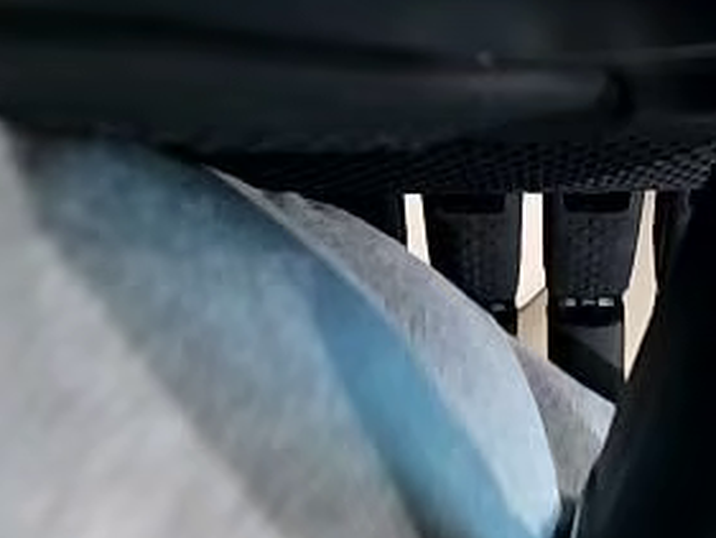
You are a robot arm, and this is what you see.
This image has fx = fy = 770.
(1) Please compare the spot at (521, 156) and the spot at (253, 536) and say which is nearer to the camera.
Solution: spot at (253, 536)
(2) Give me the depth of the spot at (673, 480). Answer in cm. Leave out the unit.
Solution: 6.6
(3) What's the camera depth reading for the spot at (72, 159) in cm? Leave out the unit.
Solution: 7.7
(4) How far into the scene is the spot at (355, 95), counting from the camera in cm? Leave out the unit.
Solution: 6.4
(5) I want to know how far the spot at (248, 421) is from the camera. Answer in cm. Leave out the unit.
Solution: 7.5
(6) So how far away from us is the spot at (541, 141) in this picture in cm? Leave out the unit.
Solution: 7.5
